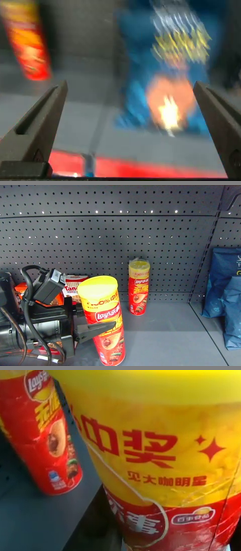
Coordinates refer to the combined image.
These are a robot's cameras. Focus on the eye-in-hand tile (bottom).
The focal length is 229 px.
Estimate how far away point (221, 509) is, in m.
0.069
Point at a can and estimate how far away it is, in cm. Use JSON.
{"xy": [46, 423], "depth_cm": 24.5}
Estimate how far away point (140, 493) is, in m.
0.063
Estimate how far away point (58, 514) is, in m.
0.312
